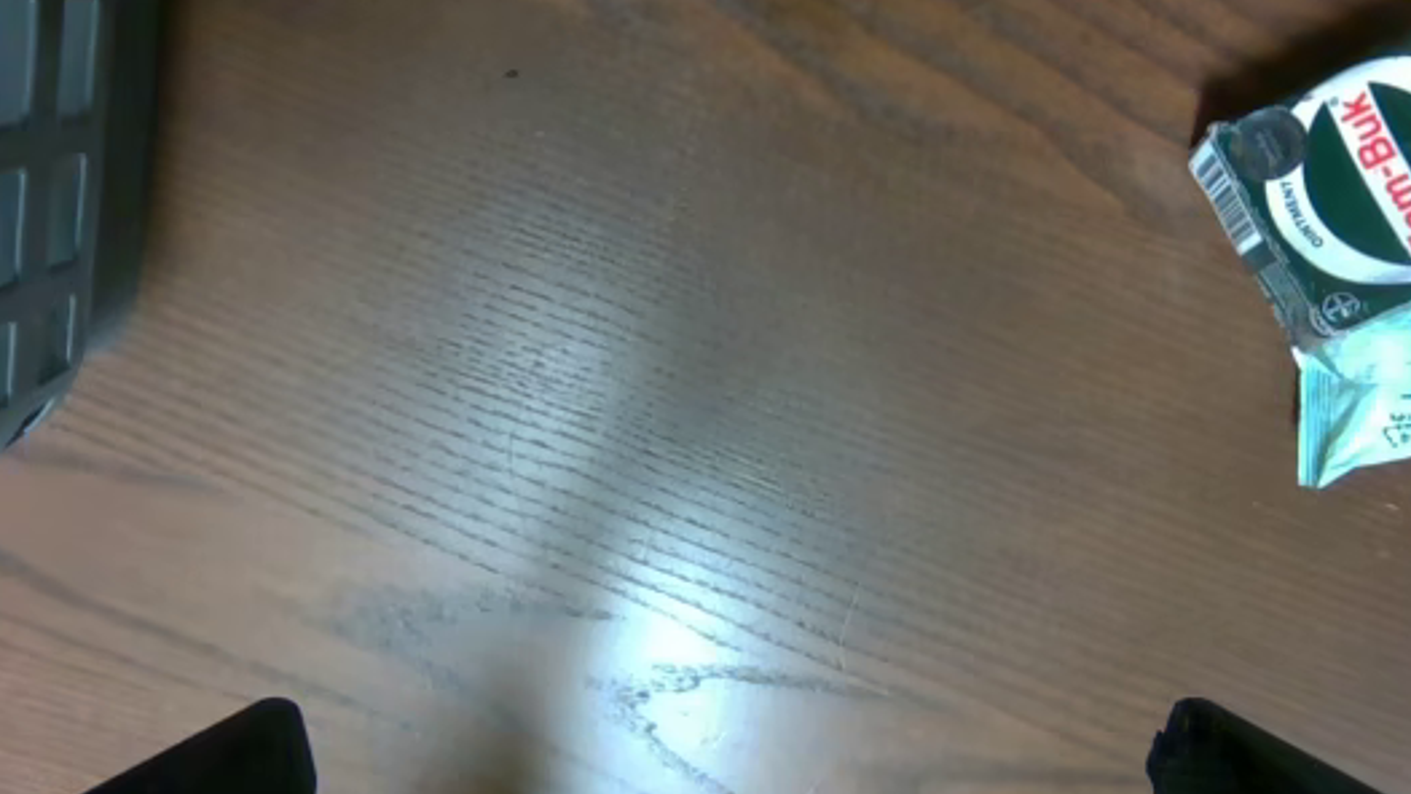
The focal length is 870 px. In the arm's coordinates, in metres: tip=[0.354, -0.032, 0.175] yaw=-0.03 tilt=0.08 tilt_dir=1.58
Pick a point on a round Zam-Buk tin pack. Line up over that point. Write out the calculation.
Round Zam-Buk tin pack: pixel (1388, 189)
Where the gripper would land: (722, 334)
Error right in the image ≈ 0.166 m
Error up in the image ≈ 0.050 m
Image right, in the arm's axes = (cos(yaw), sin(yaw)) = (cos(-0.03), sin(-0.03)) = (1.000, -0.030)
Image up, in the arm's axes = (-sin(yaw), cos(yaw)) = (0.030, 1.000)
Move = error right × image right + error up × image up = 0.166 × (1.000, -0.030) + 0.050 × (0.030, 1.000) = (0.168, 0.045) m
Target = tip + move = (0.354, -0.032) + (0.168, 0.045) = (0.522, 0.013) m
Distance to move = √(0.168² + 0.045²) = 0.174 m
Lined up before the move (within 0.02 m)? 0.174 ≥ 0.02, so no
